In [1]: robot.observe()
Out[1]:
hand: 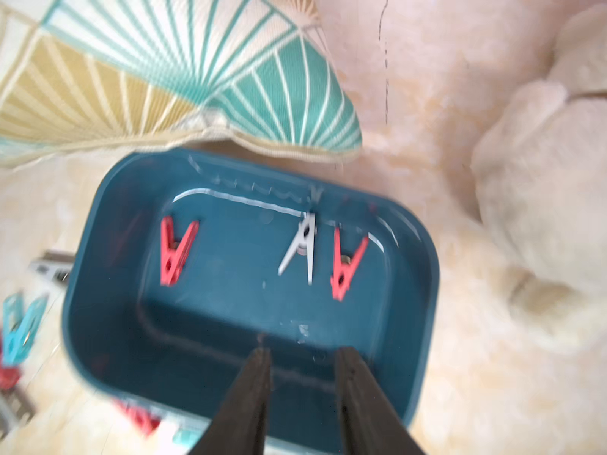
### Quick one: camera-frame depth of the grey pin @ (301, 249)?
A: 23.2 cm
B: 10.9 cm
A

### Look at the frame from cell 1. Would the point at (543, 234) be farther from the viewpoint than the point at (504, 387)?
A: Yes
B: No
B

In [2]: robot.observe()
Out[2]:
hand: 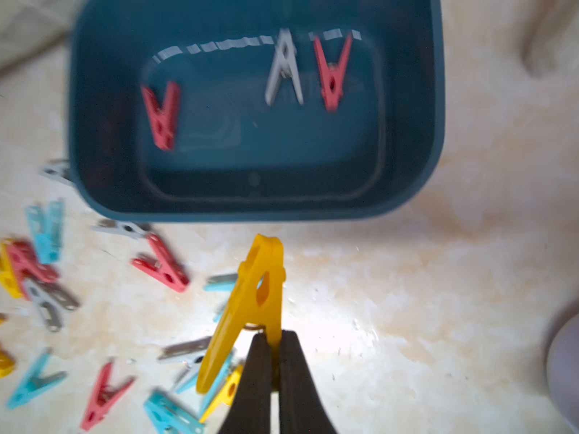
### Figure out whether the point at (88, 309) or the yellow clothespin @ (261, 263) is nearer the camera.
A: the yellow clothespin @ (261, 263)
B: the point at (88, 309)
A

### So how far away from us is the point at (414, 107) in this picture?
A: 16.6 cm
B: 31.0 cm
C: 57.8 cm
A

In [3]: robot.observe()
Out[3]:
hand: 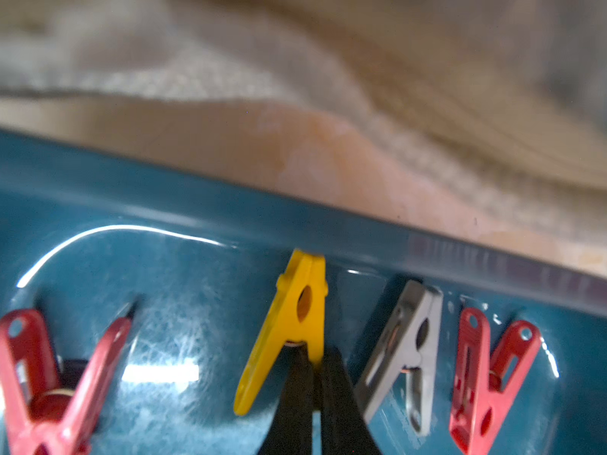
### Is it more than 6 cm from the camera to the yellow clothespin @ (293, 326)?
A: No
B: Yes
B

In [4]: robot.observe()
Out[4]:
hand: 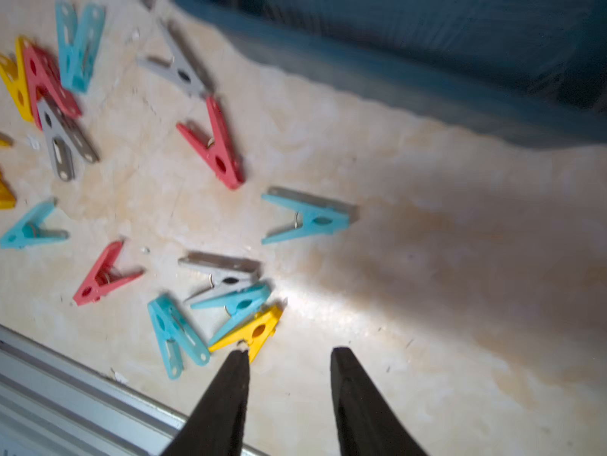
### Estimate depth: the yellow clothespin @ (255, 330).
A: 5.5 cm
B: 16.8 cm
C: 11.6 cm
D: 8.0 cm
B

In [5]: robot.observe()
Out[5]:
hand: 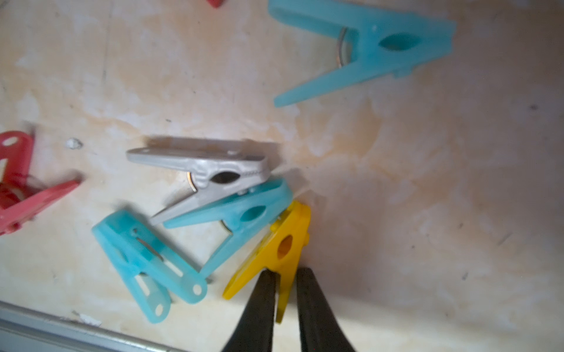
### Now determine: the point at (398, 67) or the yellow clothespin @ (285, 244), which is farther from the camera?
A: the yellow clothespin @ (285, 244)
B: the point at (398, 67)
A

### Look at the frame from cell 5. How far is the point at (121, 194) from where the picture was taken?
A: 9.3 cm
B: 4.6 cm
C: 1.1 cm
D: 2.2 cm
A

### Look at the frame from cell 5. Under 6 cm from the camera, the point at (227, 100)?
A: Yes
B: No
B

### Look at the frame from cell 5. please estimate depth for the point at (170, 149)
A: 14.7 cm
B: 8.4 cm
B

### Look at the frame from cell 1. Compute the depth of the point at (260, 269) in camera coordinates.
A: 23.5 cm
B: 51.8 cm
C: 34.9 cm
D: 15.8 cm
A

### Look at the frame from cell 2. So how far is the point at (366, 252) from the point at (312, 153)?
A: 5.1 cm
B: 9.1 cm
B

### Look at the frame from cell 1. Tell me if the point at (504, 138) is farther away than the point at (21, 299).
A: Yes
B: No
B

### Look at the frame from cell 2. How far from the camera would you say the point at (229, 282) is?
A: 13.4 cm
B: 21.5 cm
B

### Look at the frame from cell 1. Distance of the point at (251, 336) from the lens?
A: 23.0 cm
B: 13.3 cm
A

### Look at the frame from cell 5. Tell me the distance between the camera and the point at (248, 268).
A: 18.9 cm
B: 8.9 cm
B

